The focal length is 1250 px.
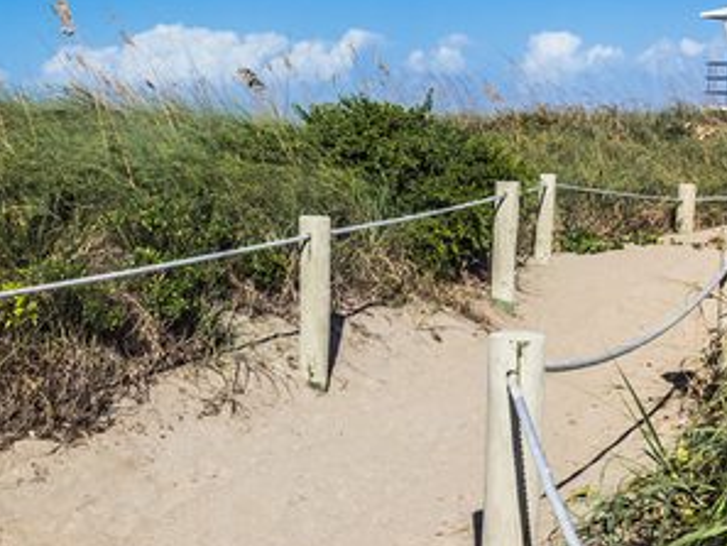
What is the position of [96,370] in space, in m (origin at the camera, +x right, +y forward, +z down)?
(-1.42, 6.58, 0.52)

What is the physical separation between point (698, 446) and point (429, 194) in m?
6.46

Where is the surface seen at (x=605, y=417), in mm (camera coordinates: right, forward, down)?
(1386, 7501, 841)

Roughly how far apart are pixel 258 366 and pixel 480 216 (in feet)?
12.0

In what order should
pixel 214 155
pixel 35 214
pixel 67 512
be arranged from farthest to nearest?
pixel 214 155 → pixel 35 214 → pixel 67 512

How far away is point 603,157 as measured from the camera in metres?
18.1

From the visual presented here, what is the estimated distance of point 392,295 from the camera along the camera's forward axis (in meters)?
9.50

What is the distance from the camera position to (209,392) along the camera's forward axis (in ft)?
23.1

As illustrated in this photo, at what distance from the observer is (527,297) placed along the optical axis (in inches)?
436

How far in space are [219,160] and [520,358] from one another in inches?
248

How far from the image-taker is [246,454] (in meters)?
6.47

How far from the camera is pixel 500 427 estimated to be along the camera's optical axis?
4.01 m

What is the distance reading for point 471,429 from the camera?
7235 millimetres

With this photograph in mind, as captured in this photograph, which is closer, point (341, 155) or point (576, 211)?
point (341, 155)

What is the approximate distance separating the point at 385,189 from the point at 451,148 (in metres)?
1.08

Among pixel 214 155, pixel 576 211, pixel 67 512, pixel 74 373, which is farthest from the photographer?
pixel 576 211

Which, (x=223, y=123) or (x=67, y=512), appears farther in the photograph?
(x=223, y=123)

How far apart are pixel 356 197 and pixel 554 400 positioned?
2.98 meters

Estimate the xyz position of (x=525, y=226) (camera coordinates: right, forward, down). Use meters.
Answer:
(1.53, 12.45, -0.44)

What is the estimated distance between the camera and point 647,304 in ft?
36.6

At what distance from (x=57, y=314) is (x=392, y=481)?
6.76 ft

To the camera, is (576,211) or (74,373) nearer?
(74,373)

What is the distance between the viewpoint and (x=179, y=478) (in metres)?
5.99
